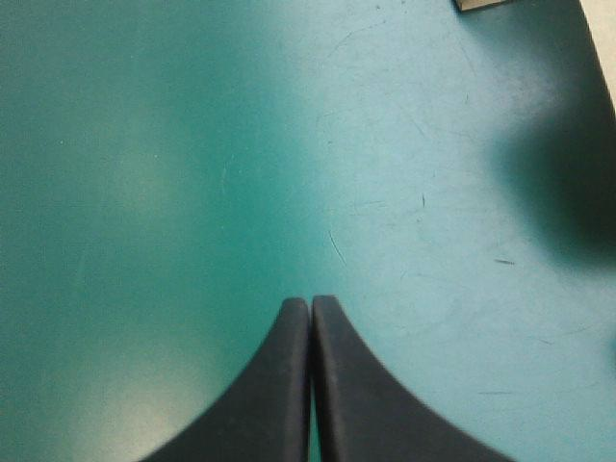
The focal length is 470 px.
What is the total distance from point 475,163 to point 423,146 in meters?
0.030

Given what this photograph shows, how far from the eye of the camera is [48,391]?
25.1 centimetres

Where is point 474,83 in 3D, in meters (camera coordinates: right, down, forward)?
(0.100, -0.074, 0.284)

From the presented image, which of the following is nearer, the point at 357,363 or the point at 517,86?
the point at 357,363

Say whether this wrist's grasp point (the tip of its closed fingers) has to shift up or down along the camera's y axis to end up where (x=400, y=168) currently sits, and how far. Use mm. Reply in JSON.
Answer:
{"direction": "up", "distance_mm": 53}

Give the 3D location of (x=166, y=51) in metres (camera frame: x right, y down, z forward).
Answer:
(-0.094, -0.107, 0.327)

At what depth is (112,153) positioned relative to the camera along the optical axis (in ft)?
0.990

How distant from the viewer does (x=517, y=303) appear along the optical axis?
23.4 centimetres

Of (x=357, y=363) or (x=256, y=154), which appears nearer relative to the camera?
(x=357, y=363)

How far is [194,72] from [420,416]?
0.290 meters

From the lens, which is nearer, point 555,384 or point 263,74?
point 555,384

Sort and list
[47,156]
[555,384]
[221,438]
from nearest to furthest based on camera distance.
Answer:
[221,438] → [555,384] → [47,156]

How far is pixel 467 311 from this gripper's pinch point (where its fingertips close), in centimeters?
14.1

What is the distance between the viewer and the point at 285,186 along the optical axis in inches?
10.87

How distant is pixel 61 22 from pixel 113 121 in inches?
4.09

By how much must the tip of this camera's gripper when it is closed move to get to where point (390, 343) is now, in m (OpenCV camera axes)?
(0.041, 0.035, 0.115)

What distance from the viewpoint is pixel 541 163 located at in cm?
25.9

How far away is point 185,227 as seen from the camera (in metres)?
0.275

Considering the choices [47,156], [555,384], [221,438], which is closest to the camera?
[221,438]

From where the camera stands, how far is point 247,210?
274 mm

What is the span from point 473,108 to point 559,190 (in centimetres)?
6.6

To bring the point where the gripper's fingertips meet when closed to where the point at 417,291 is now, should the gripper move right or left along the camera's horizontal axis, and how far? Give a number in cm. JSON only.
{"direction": "right", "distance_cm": 5.6}

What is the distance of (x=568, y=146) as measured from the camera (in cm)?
26.1

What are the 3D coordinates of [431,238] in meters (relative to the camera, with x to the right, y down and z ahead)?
(0.067, 0.016, 0.252)

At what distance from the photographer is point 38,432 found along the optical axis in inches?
9.58

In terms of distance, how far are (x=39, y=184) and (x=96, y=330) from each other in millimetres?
105

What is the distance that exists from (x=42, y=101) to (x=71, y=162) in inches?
2.24
